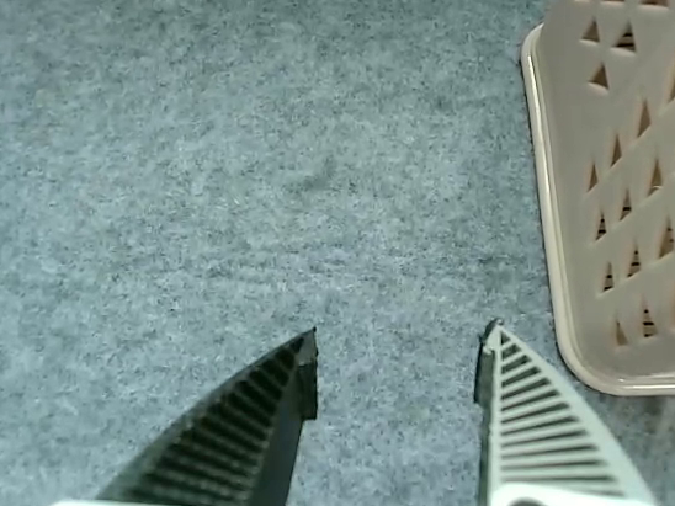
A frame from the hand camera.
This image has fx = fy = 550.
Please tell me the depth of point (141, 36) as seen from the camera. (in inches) about 8.8 inches
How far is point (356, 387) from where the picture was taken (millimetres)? about 179 millimetres
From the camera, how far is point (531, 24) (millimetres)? about 223 millimetres
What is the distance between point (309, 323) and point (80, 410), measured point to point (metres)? about 0.077 metres
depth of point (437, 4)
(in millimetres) about 227 millimetres
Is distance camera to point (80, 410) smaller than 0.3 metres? yep
